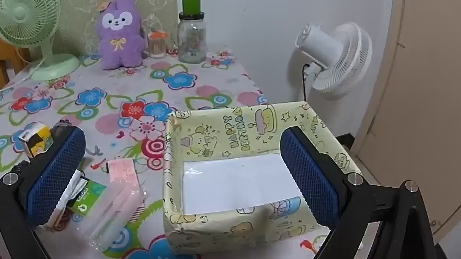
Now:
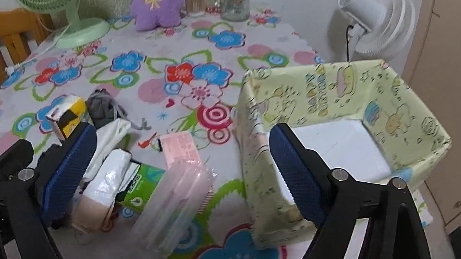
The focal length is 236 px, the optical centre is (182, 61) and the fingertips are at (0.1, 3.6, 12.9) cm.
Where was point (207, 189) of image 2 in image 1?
[139, 204]
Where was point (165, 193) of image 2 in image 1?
[105, 204]
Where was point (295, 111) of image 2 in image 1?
[218, 145]
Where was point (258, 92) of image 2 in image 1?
[181, 129]
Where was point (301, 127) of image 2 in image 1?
[226, 160]
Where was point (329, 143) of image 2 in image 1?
[251, 174]
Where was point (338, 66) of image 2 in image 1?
[255, 109]
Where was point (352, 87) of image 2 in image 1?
[273, 126]
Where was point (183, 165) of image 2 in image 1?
[122, 184]
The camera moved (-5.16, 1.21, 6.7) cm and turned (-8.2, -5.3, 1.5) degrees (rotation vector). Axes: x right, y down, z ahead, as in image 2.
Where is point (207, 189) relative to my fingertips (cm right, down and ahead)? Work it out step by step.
In image 1: (139, 204)
Lens distortion: too large to triangulate
Depth by eye ≈ 21.7 cm
Right of the camera ≈ 2.6 cm
Down from the camera ≈ 13.3 cm
Offset = (right, down, depth) − fingertips = (2.6, 13.3, 21.7) − (0.1, 3.6, 12.9) = (2.5, 9.7, 8.8) cm
Between the fingers? no
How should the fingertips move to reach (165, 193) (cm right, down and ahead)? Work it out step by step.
In image 1: (105, 204)
Lens distortion: too large to triangulate
Depth by eye ≈ 20.3 cm
Right of the camera ≈ -1.6 cm
Down from the camera ≈ 12.9 cm
Offset = (right, down, depth) − fingertips = (-1.6, 12.9, 20.3) − (0.1, 3.6, 12.9) = (-1.7, 9.3, 7.4) cm
Between the fingers? no
